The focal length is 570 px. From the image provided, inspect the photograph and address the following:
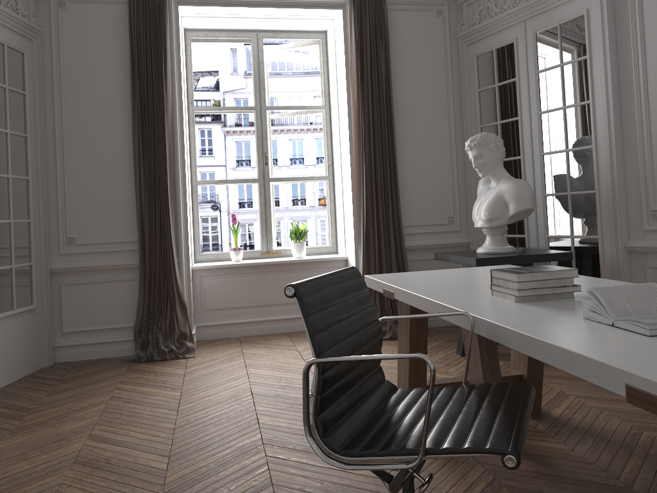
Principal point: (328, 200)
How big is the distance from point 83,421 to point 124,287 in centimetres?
170

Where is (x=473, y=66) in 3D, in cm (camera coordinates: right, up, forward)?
(135, 125, 528)

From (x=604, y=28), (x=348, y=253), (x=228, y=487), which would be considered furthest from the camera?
(x=348, y=253)

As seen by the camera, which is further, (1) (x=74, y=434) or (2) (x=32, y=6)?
(2) (x=32, y=6)

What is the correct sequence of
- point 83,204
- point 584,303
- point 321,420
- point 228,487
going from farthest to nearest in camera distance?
point 83,204, point 228,487, point 584,303, point 321,420

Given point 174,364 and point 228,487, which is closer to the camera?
point 228,487

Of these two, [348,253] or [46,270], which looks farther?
[348,253]

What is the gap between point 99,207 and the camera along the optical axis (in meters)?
4.80

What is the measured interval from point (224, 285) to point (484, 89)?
3.00 metres

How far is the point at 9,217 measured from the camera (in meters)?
4.19

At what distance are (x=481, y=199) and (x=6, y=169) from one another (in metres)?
3.55

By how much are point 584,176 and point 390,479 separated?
341 centimetres

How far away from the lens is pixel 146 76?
4.86m

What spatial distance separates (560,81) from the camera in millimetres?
4416

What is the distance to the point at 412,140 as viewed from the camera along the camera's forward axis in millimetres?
5377

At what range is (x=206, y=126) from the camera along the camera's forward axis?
8457mm

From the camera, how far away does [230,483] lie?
238 centimetres

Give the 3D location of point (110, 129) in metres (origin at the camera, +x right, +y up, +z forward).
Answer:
(-1.87, 0.60, 4.84)

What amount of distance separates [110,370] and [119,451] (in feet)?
5.60

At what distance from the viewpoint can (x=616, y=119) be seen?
13.1 ft

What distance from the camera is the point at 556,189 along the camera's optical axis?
176 inches

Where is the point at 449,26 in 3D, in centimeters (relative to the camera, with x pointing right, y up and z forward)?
(117, 168, 549)

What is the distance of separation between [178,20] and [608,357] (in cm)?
460
